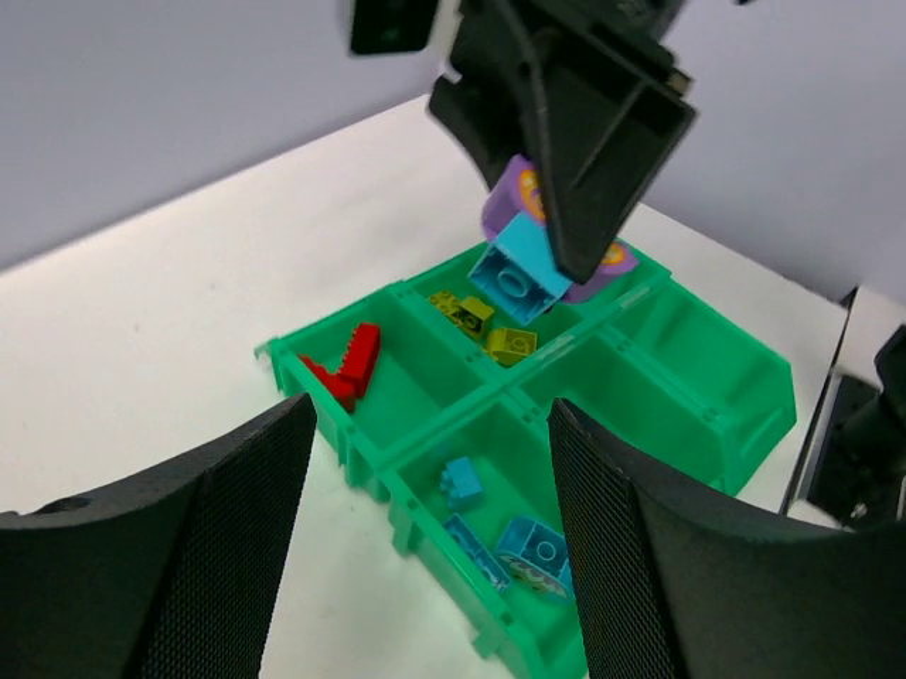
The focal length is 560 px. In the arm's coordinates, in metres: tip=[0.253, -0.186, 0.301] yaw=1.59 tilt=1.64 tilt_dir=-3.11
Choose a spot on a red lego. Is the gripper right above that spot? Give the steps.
Red lego: at (363, 350)
Going straight down, the gripper lands at: (380, 674)
Gap right in the image ≈ -0.042 m
Gap up in the image ≈ 0.241 m
Image right, in the arm's axes = (cos(yaw), sin(yaw)) = (cos(1.59), sin(1.59)) = (-0.019, 1.000)
Image up, in the arm's axes = (-sin(yaw), cos(yaw)) = (-1.000, -0.019)
Move = gap right · image right + gap up · image up = -0.042 · (-0.019, 1.000) + 0.241 · (-1.000, -0.019) = (-0.240, -0.047) m
New position = tip + move = (0.253, -0.186) + (-0.240, -0.047) = (0.013, -0.233) m
Distance to move = √((-0.240)² + (-0.047)²) = 0.245 m
Lined up (within 0.02 m)? 0.245 ≥ 0.02, so no
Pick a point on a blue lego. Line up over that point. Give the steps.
Blue lego: at (517, 275)
Going straight down, the gripper lands at: (380, 674)
Gap right in the image ≈ 0.030 m
Gap up in the image ≈ 0.069 m
Image right, in the arm's axes = (cos(yaw), sin(yaw)) = (cos(1.59), sin(1.59)) = (-0.019, 1.000)
Image up, in the arm's axes = (-sin(yaw), cos(yaw)) = (-1.000, -0.019)
Move = gap right · image right + gap up · image up = 0.030 · (-0.019, 1.000) + 0.069 · (-1.000, -0.019) = (-0.070, 0.029) m
New position = tip + move = (0.253, -0.186) + (-0.070, 0.029) = (0.183, -0.157) m
Distance to move = √((-0.070)² + 0.029²) = 0.076 m
Lined up to begin with (within 0.02 m)? 0.076 ≥ 0.02, so no
